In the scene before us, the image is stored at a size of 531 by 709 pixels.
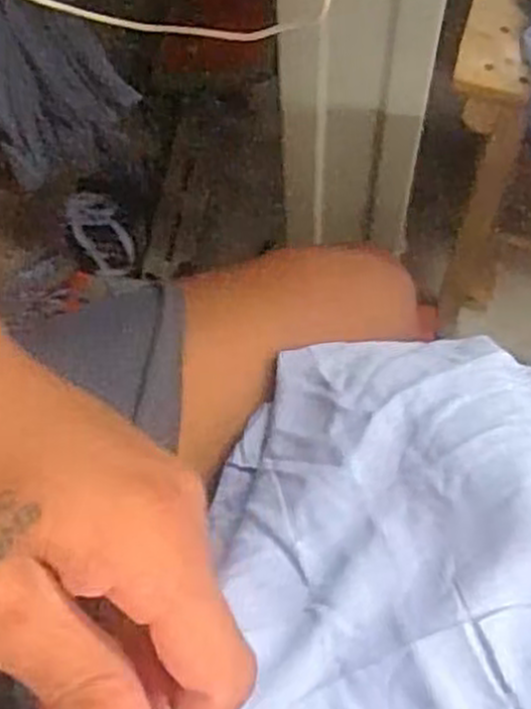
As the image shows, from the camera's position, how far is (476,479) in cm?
41.4

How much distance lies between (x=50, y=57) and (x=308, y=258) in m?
0.516

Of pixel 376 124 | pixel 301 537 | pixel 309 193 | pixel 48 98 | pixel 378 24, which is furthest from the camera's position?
pixel 48 98

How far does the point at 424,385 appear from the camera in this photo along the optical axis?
443 millimetres

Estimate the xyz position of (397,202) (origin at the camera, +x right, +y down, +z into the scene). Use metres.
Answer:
(0.120, -0.140, 0.721)

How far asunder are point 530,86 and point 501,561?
0.417 meters

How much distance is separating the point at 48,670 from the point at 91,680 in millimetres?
12

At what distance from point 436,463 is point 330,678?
0.108 meters

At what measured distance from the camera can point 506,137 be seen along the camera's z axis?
27.31 inches

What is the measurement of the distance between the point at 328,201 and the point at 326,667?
444 millimetres

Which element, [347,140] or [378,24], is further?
[347,140]

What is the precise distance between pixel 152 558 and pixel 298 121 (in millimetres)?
496

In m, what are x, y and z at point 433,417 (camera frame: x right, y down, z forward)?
(0.086, 0.029, 0.434)

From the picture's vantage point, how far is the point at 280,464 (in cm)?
45.5

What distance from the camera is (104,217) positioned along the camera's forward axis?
3.171 ft

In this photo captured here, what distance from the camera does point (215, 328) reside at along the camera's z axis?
478mm

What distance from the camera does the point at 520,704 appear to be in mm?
371

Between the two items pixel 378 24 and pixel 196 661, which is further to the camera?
pixel 378 24

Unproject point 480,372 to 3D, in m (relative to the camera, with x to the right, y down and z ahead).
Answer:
(0.116, 0.007, 0.450)

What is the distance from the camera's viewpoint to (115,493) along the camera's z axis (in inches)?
9.38

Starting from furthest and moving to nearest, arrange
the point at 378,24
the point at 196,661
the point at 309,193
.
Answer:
the point at 309,193
the point at 378,24
the point at 196,661

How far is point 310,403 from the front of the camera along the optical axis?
46.0 centimetres

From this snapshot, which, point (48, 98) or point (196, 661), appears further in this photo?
point (48, 98)
